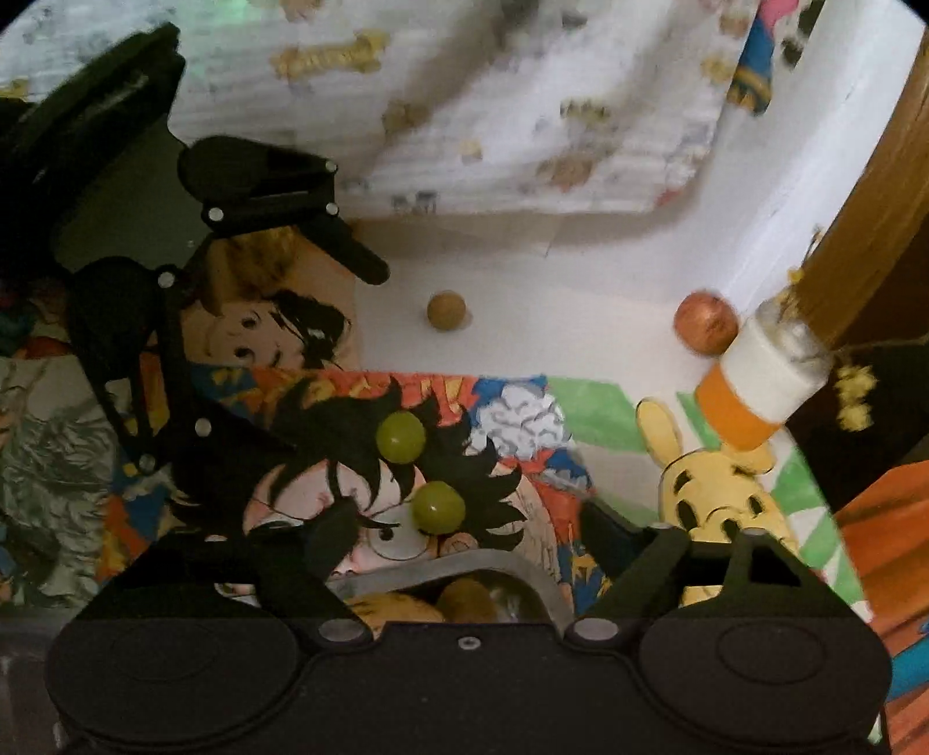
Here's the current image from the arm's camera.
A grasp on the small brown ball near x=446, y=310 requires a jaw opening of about 2.7 cm.
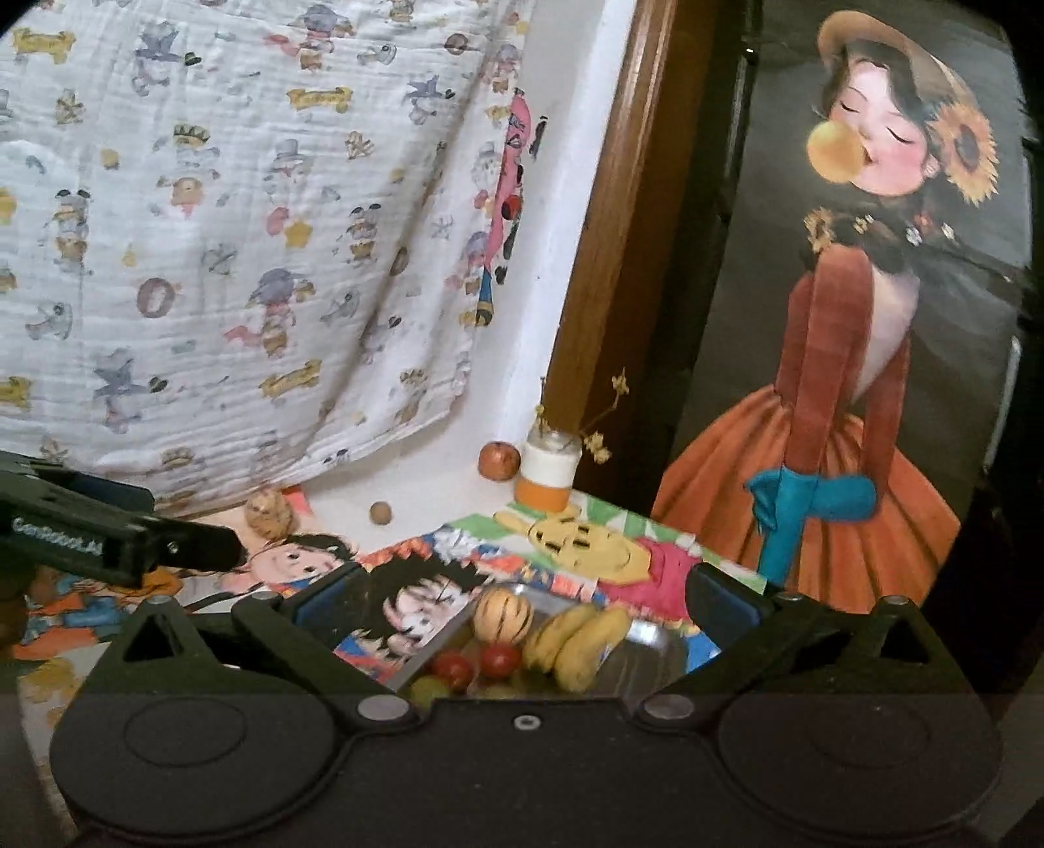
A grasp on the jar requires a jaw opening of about 7.7 cm.
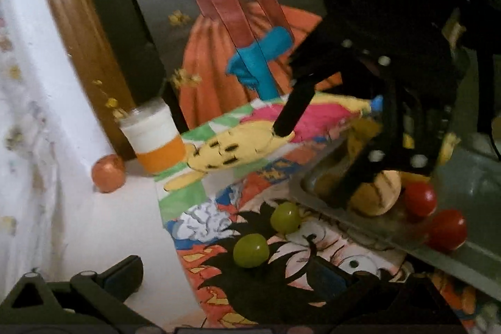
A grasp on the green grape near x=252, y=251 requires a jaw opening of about 2.7 cm.
